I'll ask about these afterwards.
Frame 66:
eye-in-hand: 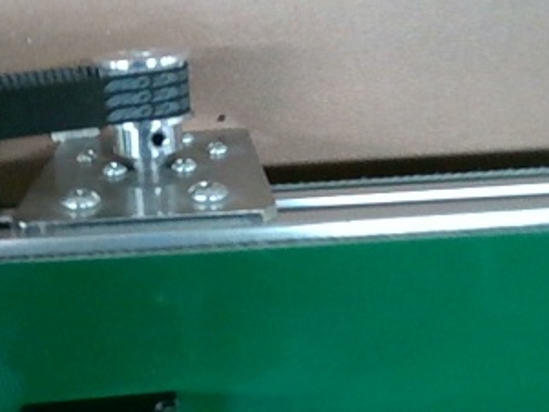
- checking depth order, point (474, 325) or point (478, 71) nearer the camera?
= point (474, 325)
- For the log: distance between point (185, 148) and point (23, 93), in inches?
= 1.6
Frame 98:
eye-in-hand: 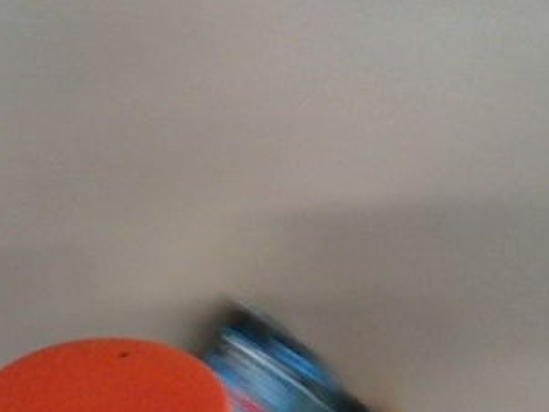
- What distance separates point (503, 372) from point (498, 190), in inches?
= 2.5
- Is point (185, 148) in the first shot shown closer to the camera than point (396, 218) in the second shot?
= yep
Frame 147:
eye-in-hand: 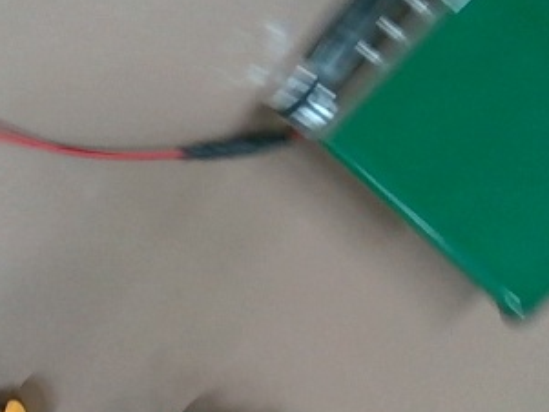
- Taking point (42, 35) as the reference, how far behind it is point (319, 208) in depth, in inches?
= 2.4
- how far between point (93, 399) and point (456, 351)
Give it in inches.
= 9.2
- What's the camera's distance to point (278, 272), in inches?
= 16.8
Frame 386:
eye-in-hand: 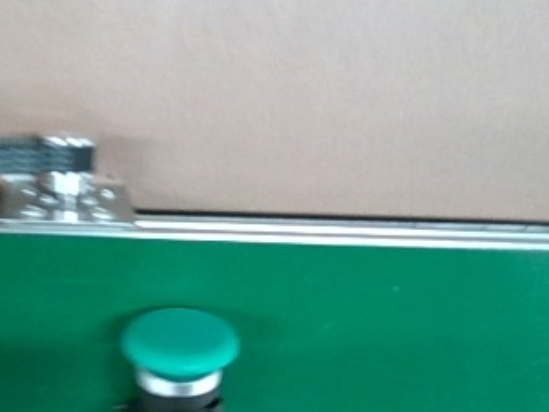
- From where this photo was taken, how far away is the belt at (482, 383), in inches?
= 11.7
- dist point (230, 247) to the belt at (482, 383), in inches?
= 4.8
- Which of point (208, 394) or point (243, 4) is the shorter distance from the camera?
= point (208, 394)
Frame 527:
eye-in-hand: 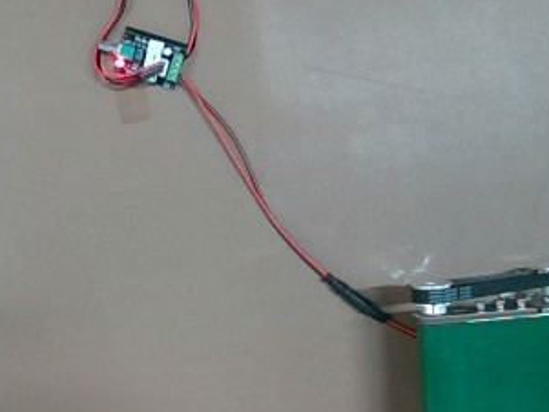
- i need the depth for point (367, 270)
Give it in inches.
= 22.5
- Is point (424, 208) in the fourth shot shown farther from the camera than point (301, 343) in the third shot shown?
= nope
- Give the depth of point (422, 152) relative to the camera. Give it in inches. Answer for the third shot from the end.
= 13.7
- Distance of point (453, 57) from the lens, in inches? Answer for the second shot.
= 7.8
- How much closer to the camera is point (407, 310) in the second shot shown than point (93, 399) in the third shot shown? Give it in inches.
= 8.0
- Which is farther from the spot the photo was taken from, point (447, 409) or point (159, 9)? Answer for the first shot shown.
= point (159, 9)
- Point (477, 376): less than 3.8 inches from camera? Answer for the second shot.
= nope
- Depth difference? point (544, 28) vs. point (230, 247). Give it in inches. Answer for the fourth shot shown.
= 3.5
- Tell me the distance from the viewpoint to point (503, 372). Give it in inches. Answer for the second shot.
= 9.3
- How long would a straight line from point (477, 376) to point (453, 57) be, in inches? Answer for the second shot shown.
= 4.0
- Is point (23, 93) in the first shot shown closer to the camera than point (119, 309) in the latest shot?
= yep
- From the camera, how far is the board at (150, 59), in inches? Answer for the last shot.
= 20.9
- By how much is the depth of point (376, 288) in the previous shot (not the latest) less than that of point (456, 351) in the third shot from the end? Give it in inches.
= 7.7
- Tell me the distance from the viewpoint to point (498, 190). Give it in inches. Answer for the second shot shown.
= 8.4
